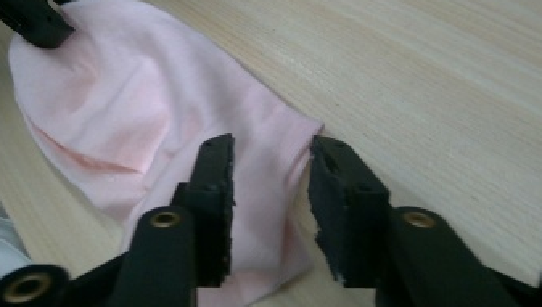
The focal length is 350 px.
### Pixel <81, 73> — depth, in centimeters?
It's roughly 17.1 centimeters from the lens.

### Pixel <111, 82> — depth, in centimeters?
It's roughly 17.0 centimeters from the lens.

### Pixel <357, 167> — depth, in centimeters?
It's roughly 8.3 centimeters from the lens.

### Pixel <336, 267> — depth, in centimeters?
It's roughly 7.8 centimeters from the lens.

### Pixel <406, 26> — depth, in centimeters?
It's roughly 16.7 centimeters from the lens.

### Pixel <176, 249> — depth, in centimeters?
It's roughly 5.9 centimeters from the lens.

